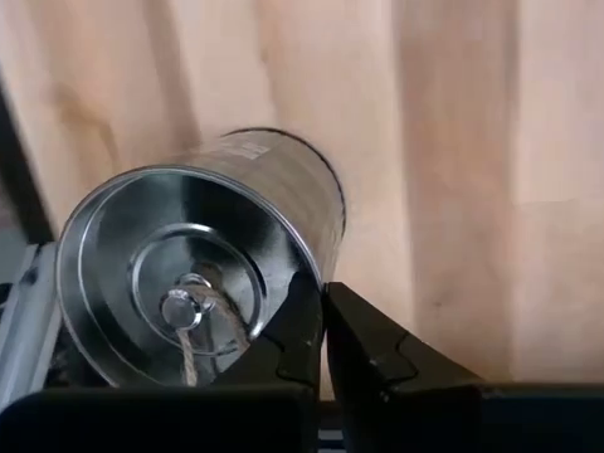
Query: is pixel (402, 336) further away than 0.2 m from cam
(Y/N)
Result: N
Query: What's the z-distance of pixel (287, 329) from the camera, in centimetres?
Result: Roughly 7.6 cm
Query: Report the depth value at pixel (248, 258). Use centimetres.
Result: Roughly 11.5 cm
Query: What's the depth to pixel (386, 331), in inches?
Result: Roughly 3.0 in
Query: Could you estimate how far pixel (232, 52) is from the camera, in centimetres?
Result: Roughly 17.5 cm
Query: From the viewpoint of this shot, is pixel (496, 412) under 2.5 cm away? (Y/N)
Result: N
